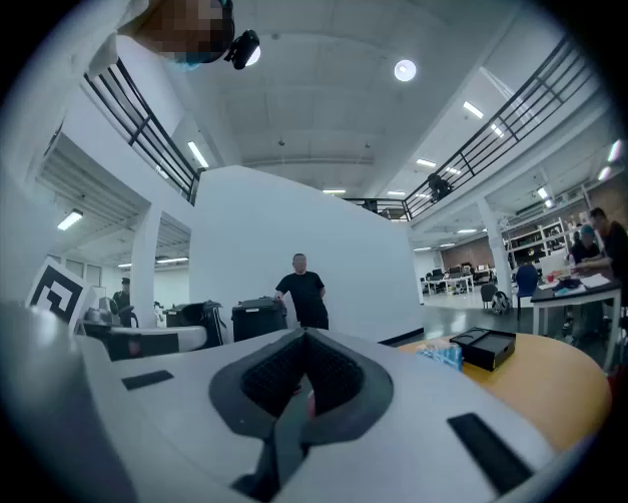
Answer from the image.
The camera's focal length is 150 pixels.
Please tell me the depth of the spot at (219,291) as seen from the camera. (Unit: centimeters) roughly 195.2 cm
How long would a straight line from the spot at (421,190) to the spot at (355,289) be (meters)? roughly 4.591 m
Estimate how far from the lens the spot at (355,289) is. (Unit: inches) roughly 87.4 in
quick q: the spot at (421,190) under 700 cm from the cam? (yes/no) yes
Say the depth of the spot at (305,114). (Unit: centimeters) roughly 336.8 cm
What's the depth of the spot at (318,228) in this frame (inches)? roughly 92.4 in
